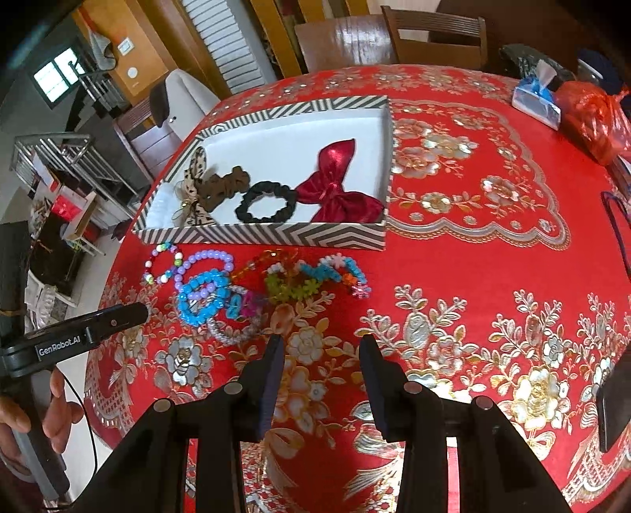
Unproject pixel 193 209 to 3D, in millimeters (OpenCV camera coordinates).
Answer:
(-146, -82, 248)

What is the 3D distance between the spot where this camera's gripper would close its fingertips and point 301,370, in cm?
5.3

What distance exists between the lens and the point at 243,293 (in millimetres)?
206

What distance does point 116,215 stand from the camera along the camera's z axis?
1.781 m

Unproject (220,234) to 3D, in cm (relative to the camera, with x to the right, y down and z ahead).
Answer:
(-9.3, -4.4, 21.7)

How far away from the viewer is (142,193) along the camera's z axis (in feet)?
5.565

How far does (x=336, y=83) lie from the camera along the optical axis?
14.85 inches

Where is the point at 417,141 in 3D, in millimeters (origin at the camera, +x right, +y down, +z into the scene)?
(120, -168, 244)

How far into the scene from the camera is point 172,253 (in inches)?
10.29

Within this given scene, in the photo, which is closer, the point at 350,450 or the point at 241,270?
the point at 350,450

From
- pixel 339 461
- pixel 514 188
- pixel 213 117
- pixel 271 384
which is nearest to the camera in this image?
pixel 271 384

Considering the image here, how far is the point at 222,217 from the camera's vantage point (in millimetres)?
261

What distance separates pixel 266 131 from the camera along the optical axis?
0.327 meters

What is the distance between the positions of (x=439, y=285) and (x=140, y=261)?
0.368m

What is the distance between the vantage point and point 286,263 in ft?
0.657

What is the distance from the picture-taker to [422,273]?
0.584ft

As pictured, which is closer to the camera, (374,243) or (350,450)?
(350,450)

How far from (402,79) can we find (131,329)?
0.620 metres

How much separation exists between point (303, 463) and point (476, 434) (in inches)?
5.33

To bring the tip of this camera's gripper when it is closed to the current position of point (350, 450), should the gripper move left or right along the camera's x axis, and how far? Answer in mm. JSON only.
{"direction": "right", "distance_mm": 21}

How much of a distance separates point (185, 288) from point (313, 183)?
0.543 ft

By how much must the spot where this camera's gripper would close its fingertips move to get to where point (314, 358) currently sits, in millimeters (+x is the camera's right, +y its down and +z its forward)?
(-3, 21, 43)

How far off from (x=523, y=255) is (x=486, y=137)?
0.187m

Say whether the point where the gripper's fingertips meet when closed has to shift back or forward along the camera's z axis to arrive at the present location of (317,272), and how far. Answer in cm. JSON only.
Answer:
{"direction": "forward", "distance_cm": 5.9}

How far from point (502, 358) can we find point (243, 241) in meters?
0.245

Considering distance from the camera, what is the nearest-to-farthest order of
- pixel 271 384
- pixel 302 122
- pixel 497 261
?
pixel 271 384, pixel 497 261, pixel 302 122

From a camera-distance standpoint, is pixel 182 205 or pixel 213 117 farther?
pixel 213 117
